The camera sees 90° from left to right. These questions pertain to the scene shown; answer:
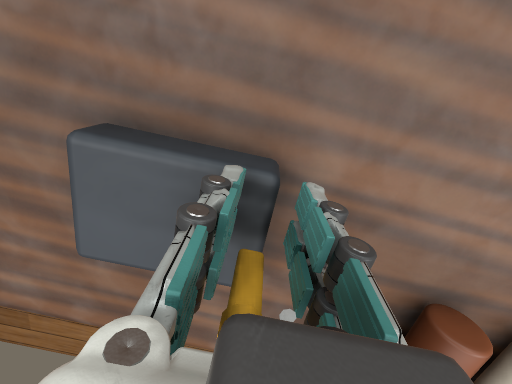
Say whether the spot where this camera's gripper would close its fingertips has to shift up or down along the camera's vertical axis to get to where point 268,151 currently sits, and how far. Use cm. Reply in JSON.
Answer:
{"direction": "up", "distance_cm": 5.0}

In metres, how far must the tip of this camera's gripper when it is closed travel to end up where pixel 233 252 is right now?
0.05

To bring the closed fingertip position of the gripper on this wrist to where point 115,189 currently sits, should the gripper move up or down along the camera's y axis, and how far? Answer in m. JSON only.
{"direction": "up", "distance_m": 0.020}

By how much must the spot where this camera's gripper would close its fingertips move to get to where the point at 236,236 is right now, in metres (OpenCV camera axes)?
(-0.019, 0.013, 0.029)

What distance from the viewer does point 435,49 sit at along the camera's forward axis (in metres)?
0.17

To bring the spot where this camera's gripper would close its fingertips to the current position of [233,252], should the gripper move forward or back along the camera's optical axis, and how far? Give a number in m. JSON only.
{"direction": "forward", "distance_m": 0.034}

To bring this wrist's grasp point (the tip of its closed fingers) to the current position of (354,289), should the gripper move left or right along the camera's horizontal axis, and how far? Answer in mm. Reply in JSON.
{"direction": "right", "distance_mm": 26}

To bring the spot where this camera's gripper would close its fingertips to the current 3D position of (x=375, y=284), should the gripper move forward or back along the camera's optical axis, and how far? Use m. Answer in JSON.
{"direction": "back", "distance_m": 0.067}

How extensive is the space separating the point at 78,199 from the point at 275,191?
5.24 inches

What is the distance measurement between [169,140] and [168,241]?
0.236ft

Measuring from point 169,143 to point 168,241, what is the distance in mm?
69

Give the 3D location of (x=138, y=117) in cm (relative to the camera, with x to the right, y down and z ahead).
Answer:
(-8.9, -5.6, 19.4)

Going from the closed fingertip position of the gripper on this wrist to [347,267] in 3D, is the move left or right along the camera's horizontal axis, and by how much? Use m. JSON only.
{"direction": "right", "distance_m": 0.027}

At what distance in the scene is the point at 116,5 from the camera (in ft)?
0.55

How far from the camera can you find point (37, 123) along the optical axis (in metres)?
0.20

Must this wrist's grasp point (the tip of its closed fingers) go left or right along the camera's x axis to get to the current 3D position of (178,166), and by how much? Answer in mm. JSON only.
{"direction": "left", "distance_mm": 54}

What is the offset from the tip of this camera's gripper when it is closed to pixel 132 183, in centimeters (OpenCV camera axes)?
(-8.6, -2.4, 1.7)

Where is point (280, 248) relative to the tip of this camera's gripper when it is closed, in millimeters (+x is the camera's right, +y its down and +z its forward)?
(17, 33, 84)

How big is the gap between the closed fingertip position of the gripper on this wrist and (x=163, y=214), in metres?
0.07

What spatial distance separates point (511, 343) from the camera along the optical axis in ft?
0.83
